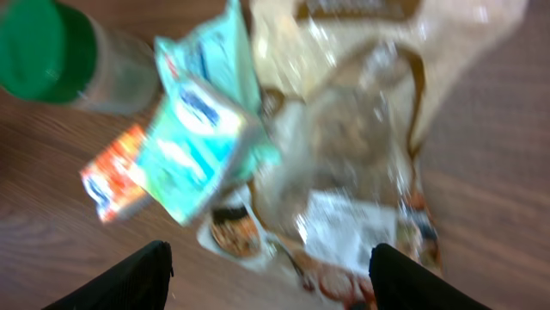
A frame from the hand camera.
Sideways move to line up with the teal wipes packet at (210, 56), please. Roughly is fine.
Answer:
4 cm to the left
the move, not forward, that aims the claw at the lid? Roughly is fine.
Answer:
13 cm to the left, 6 cm up
vertical gripper-frame offset to the teal wipes packet at (210, 56)? Roughly is fine.
Answer:
5 cm up
